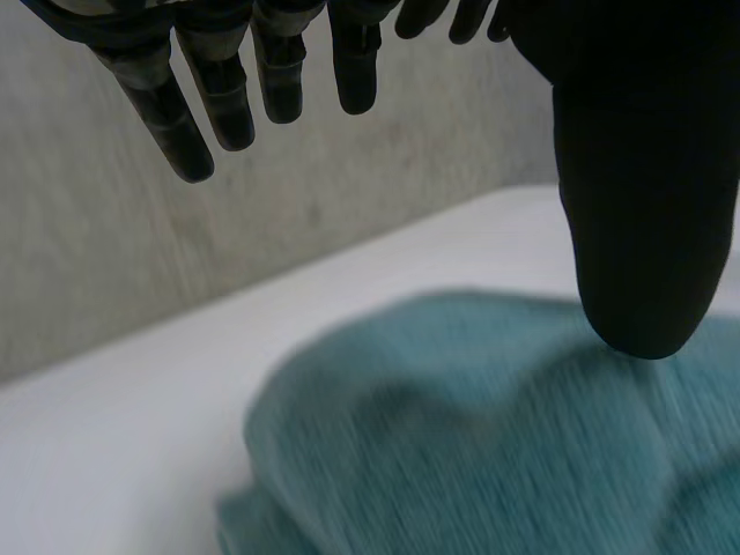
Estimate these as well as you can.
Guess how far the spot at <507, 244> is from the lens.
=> Approx. 23.5 inches.
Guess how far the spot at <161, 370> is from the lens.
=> Approx. 17.7 inches.
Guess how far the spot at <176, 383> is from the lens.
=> Approx. 16.6 inches.
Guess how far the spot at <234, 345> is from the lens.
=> Approx. 18.7 inches.
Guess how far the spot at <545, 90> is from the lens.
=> Approx. 38.0 inches.
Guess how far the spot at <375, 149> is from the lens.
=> Approx. 29.0 inches.
